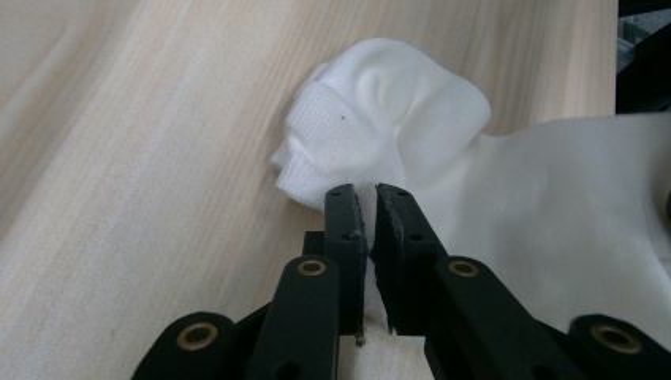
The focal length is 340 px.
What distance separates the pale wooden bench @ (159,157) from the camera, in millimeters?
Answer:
114 millimeters
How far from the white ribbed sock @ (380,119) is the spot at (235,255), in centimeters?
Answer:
6 centimeters
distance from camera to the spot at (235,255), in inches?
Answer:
4 inches
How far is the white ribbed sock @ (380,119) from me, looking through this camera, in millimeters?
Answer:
112 millimeters
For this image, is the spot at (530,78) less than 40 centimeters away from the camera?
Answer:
yes
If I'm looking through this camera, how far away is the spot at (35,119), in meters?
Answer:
0.11 meters
